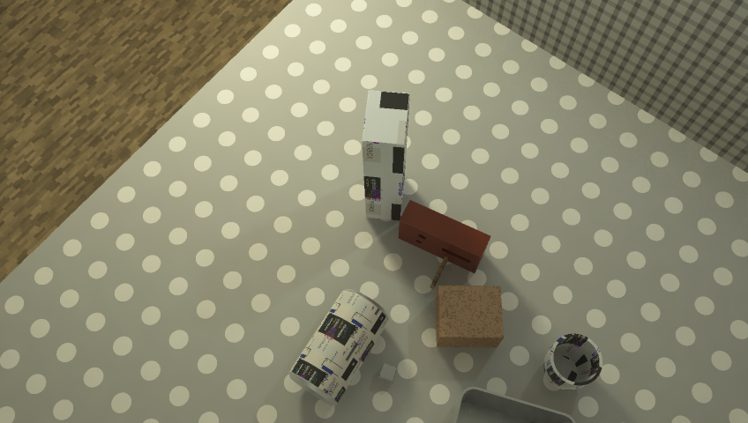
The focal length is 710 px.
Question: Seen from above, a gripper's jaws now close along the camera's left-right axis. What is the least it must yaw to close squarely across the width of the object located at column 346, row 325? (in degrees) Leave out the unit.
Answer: 33

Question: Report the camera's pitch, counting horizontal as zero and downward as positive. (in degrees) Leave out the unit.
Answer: 67

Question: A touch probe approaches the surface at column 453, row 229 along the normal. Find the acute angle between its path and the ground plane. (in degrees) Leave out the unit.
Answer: 90

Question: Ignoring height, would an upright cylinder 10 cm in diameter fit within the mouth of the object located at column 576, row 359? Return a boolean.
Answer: false

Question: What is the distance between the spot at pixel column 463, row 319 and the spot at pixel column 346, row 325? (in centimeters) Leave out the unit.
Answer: 14

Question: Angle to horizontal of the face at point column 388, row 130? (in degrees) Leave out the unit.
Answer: 0

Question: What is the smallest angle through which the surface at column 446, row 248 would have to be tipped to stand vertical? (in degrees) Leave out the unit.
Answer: 2

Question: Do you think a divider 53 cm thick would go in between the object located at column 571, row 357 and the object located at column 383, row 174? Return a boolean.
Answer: false

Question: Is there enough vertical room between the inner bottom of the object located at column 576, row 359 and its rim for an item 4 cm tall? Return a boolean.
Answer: true

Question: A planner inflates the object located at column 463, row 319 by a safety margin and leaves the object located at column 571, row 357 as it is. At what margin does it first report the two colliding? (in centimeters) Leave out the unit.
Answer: 5

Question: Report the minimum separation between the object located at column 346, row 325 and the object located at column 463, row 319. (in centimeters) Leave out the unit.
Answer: 6

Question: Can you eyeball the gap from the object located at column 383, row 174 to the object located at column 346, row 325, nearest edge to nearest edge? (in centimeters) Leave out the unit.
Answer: 11

